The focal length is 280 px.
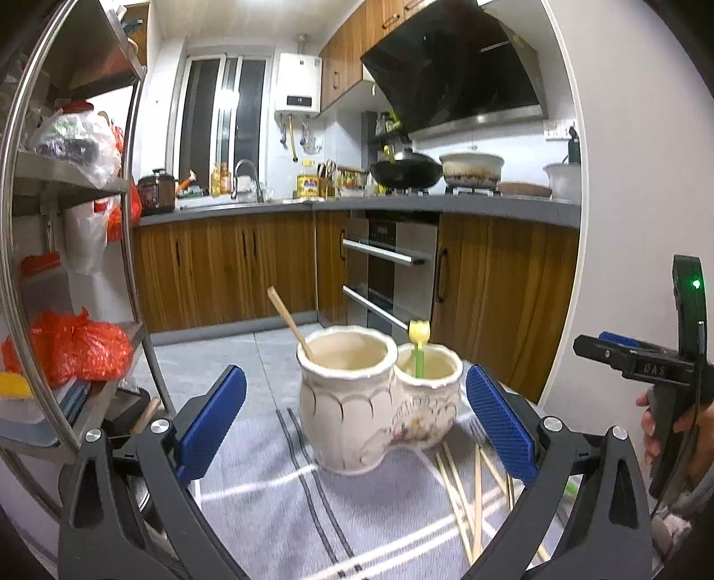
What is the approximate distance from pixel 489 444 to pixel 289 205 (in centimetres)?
152.6

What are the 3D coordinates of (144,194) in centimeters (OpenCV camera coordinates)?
(-122.1, -57.3, 118.2)

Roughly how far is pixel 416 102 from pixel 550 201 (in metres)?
1.167

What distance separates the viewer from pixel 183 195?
1.687 m

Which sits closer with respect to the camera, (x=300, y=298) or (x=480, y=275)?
(x=480, y=275)

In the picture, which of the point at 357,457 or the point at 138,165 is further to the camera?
the point at 138,165

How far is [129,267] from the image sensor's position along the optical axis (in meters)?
0.603

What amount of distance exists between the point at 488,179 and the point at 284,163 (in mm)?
1634

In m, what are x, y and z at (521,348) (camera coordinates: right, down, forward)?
(0.362, 0.120, 0.507)

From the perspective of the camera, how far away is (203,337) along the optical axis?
149.5cm

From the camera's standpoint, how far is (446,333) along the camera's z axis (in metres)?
0.733

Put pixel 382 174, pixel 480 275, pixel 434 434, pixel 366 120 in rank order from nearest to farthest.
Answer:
pixel 434 434 → pixel 480 275 → pixel 382 174 → pixel 366 120

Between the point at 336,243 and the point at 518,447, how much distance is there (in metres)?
1.335

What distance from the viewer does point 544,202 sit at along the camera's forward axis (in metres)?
0.391

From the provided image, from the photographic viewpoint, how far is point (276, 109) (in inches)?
64.46

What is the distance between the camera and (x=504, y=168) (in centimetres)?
100.9

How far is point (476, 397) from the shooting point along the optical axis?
0.102 m

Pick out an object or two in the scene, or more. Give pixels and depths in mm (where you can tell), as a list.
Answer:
- wooden stick (290,324)
- double ceramic holder (379,401): 205 mm
- green-handled utensil (419,353): 298 mm
